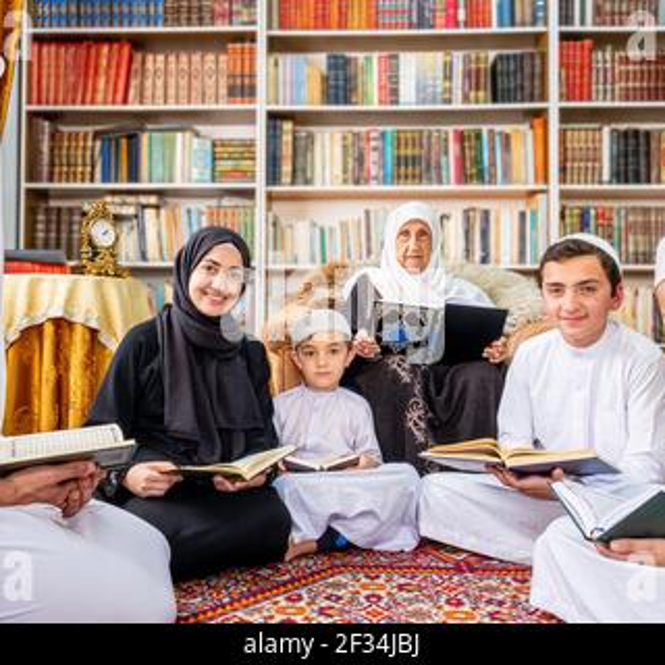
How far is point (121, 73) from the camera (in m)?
3.50
